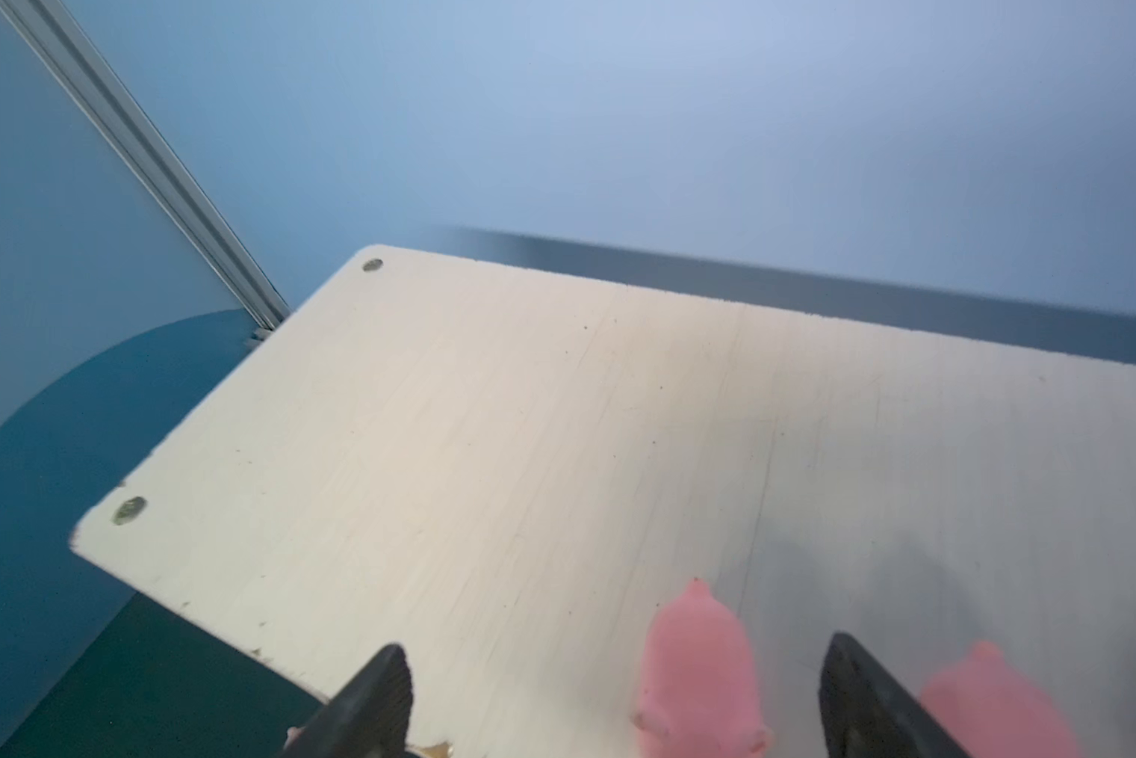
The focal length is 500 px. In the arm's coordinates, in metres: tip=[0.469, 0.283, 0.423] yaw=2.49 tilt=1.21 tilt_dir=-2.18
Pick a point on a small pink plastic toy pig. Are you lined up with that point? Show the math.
Small pink plastic toy pig: pixel (705, 735)
Going straight down, the gripper lands at: (626, 732)
Error right in the picture ≈ 0.021 m
Error up in the picture ≈ -0.006 m
Picture right, in the arm's axes = (cos(yaw), sin(yaw)) = (cos(2.49), sin(2.49)) = (-0.795, 0.606)
Picture up, in the arm's axes = (-sin(yaw), cos(yaw)) = (-0.606, -0.795)
Move = error right × picture right + error up × picture up = 0.021 × (-0.795, 0.606) + (-0.006) × (-0.606, -0.795) = (-0.013, 0.017) m
Goal = tip + move = (0.469, 0.283) + (-0.013, 0.017) = (0.456, 0.300) m
Length of the move = √((-0.013)² + 0.017²) = 0.021 m
Lined up (within 0.02 m)? 0.021 ≥ 0.02, so no
